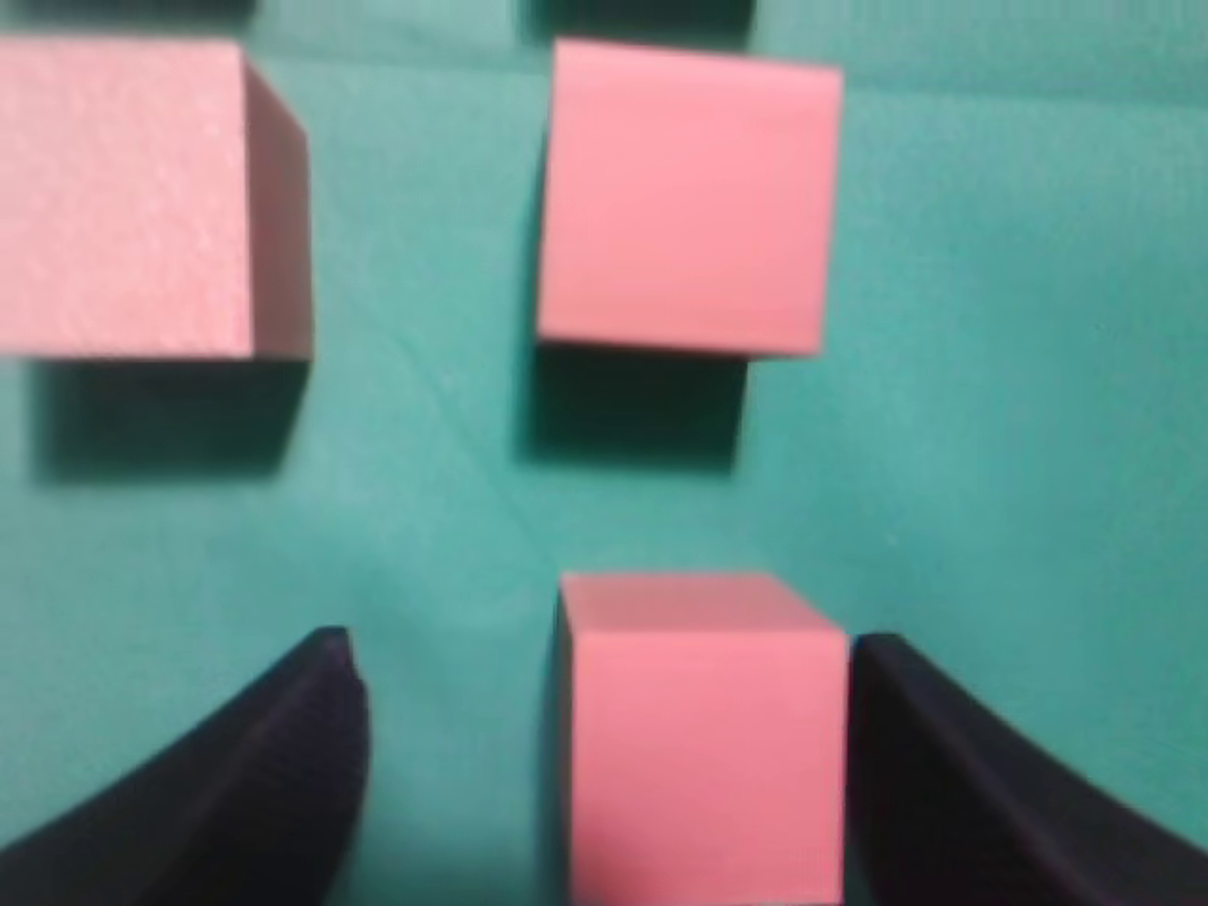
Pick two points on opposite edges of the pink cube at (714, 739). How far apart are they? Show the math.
Real span ≈ 2.9 cm
Endpoints: (569, 739), (844, 739)
Span in pixels = 844 - 569 = 275 px
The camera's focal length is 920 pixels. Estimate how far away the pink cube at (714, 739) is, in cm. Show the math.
Distance from the camera = focal length * real span / span in pixels = 920 * 2.9 / 275 = 9.7 cm
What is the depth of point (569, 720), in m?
0.105
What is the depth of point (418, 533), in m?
0.124
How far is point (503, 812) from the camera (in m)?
0.127
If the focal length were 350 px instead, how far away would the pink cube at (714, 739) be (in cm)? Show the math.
Distance from the camera = focal length * real span / span in pixels = 350 * 2.9 / 275 = 3.7 cm
